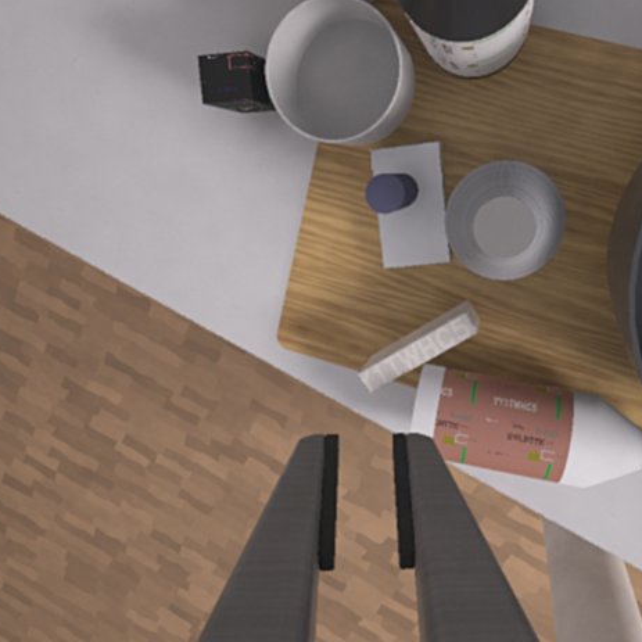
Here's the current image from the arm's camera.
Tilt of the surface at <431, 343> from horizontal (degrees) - 1°
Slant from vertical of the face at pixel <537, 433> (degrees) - 71°
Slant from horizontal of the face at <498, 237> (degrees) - 0°
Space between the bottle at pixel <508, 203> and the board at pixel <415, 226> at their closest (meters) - 0.005 m
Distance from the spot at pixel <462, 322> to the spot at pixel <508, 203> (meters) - 0.128 m
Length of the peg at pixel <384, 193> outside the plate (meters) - 0.065 m
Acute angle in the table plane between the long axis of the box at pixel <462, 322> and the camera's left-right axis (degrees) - 34°
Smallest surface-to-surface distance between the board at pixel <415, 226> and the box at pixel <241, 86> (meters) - 0.070 m
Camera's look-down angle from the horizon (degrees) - 70°
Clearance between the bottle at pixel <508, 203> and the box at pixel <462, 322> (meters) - 0.034 m
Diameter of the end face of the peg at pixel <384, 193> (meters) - 0.023 m
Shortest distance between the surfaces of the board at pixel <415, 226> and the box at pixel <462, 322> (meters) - 0.031 m
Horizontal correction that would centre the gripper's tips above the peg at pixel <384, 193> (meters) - 0.056 m
